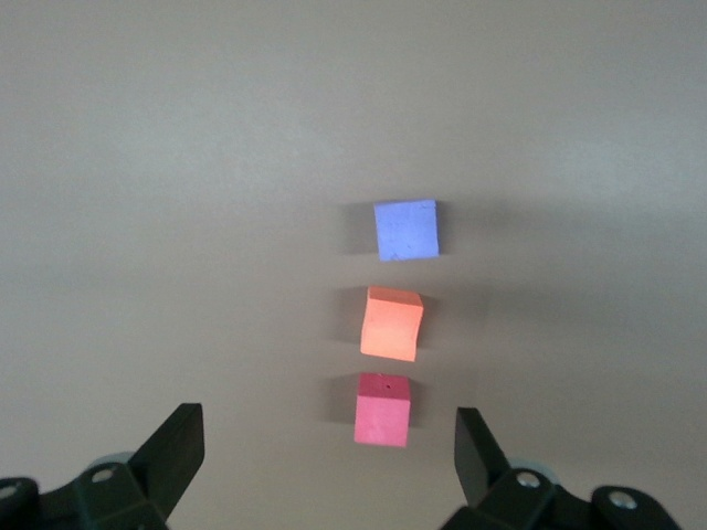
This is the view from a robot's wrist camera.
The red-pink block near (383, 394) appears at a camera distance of 49.0 cm.
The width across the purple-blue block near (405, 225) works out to 6.1 cm.
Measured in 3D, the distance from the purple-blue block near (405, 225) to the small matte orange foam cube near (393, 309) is 9.1 cm.
